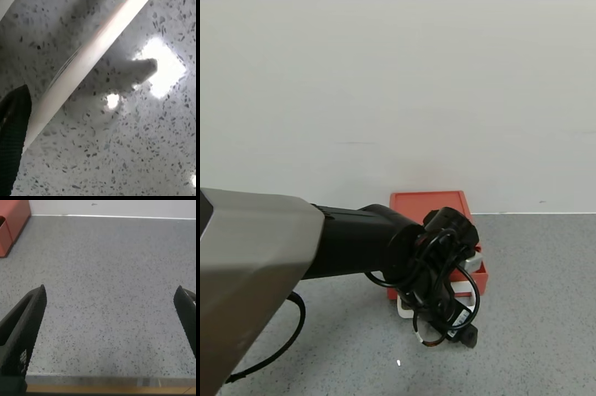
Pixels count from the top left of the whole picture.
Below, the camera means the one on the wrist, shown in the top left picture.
what depth is the white u-shaped bar handle at (78, 68) at
[cm] Roughly is fine.
11

depth from camera for the point at (166, 181)
[cm] Roughly is fine.
20

What's the distance to the point at (106, 99) from the camera position? [cm] Roughly is fine.
16

Is the point at (42, 94) more than 33 centimetres from where the picture was taken? True or false?
false

Is the point at (1, 179) further away from the camera than the point at (33, 145)? True or false?
false

Is the point at (140, 42) more distant from the camera than 30 centimetres? True or false?
false

How far do you reckon the point at (87, 148) is from the white u-shaped bar handle at (78, 68)? [cm] Roughly is fine.
9

distance from the point at (106, 99) to the point at (42, 94)? [cm] Roughly is fine.
5

